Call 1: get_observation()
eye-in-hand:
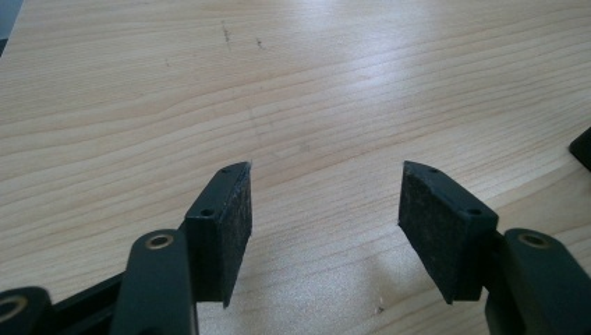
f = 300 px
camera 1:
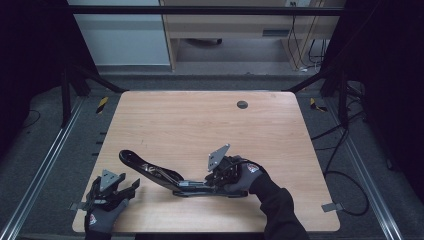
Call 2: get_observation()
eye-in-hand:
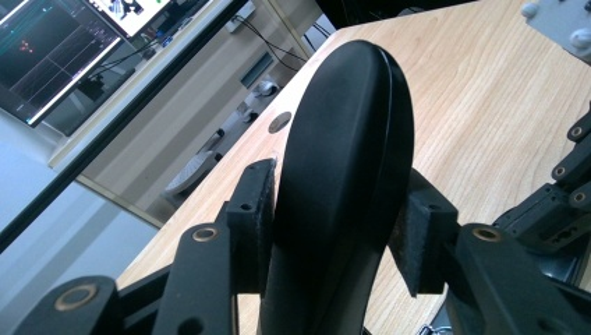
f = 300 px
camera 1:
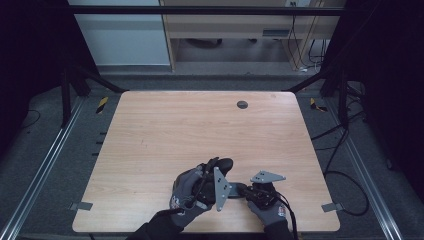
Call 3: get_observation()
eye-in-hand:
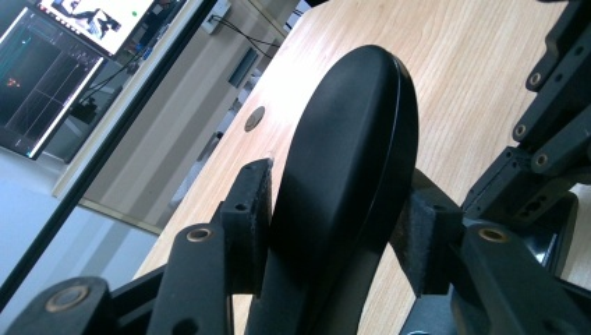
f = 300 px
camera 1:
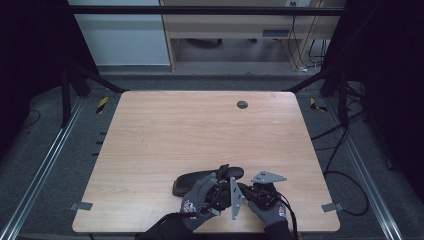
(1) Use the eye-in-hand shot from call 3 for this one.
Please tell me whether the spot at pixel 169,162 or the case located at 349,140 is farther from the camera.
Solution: spot at pixel 169,162
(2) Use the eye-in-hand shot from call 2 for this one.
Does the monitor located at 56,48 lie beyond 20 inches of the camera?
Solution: Yes.
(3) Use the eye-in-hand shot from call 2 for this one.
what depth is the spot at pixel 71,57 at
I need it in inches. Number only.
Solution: 57.6
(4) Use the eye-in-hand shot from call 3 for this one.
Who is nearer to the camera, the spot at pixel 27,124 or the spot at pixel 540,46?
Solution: spot at pixel 540,46
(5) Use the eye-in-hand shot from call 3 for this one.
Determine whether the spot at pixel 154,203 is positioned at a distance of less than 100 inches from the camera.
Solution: Yes.
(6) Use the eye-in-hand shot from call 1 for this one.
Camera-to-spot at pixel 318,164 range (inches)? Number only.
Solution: 6.0
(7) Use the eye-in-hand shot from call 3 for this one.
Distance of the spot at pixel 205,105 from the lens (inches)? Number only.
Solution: 58.3
